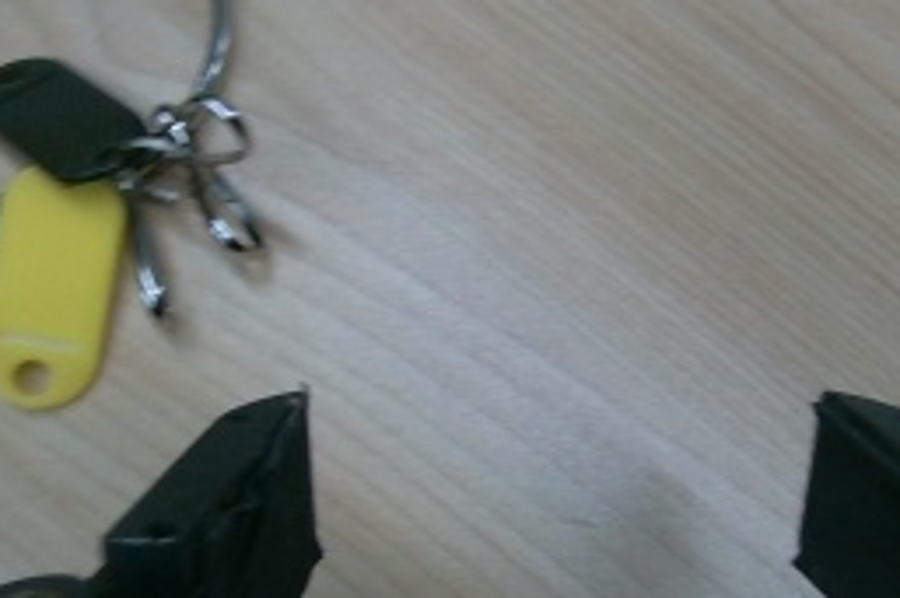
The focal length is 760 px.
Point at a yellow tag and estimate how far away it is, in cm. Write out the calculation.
Position in the image: (61, 222)
Endpoints: (25, 408), (69, 188)
Size in pixels = sqrt((69 - 25)^2 + (408 - 188)^2) = 224 px
Actual size: about 4.3 cm
Depth = focal length * actual size / size in pixels = 760 * 4.3 / 224 = 14.6 cm
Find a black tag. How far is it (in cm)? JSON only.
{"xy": [50, 113], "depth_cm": 15.0}
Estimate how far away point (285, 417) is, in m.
0.090
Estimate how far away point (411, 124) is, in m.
0.162
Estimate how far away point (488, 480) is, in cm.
14.8
